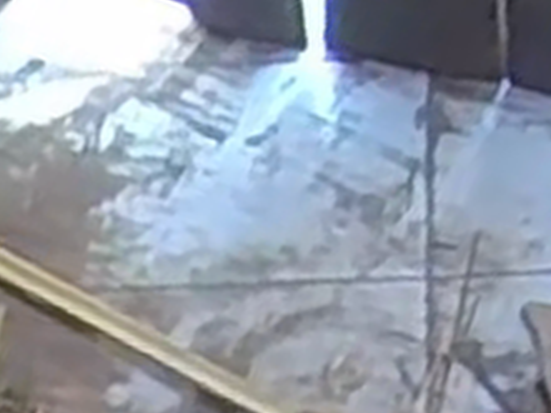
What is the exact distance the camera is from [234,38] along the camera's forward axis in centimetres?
177.9

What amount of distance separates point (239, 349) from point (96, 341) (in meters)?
0.118

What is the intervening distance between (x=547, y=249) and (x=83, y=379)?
405 mm

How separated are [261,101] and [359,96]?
10.0 centimetres

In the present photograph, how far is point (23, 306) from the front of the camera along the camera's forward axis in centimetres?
148.3

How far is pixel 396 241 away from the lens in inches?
59.80

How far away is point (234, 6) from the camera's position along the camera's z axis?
1741 mm

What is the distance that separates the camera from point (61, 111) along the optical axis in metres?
1.705

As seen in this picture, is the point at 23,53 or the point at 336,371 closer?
the point at 336,371

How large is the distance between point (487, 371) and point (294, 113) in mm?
378

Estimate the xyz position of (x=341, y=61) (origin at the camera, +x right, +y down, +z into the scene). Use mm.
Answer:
(64, -141, 1700)

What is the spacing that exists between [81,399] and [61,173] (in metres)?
0.268

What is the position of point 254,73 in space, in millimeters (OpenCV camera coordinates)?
(-21, -132, 1746)

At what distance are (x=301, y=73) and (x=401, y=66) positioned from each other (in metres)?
0.105

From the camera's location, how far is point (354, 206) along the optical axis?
155.8 centimetres

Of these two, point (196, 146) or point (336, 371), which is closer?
point (336, 371)

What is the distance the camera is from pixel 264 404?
1.364 meters

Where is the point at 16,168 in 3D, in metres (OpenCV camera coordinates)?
(-0.237, -0.035, 1.637)

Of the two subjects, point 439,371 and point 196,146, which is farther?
point 196,146

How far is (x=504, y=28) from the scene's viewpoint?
1.611 meters

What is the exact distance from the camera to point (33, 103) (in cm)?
173.1
